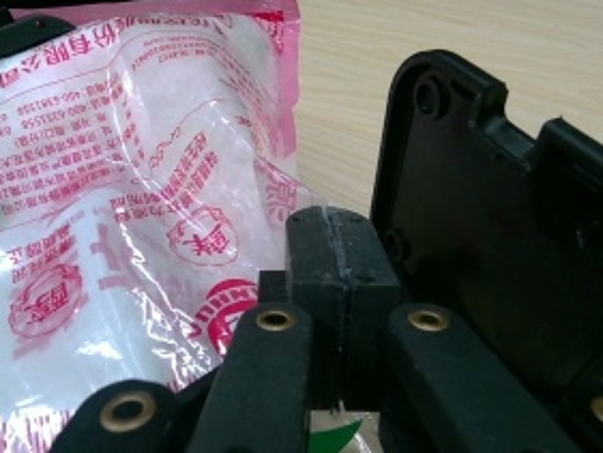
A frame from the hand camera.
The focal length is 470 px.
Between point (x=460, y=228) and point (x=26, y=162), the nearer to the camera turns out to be point (x=460, y=228).
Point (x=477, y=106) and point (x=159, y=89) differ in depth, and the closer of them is point (x=477, y=106).
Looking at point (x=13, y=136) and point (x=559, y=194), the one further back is point (x=13, y=136).
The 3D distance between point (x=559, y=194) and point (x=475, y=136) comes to 2.0 cm.
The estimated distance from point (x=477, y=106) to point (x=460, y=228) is 3.1 cm.
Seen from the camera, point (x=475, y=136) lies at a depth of 9.4 cm.
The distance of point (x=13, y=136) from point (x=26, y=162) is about 1.1 cm.
